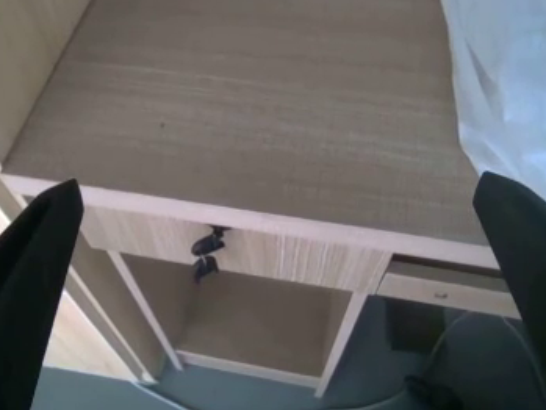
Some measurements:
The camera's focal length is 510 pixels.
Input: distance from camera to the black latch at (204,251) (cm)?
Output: 41.8 cm.
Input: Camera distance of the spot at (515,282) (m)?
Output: Roughly 0.114 m.
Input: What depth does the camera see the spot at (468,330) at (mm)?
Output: About 1064 mm.
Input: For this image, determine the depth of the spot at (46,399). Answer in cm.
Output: 96.9 cm or so.
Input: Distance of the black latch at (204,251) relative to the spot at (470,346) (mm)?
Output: Just about 807 mm.
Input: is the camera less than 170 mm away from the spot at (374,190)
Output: no
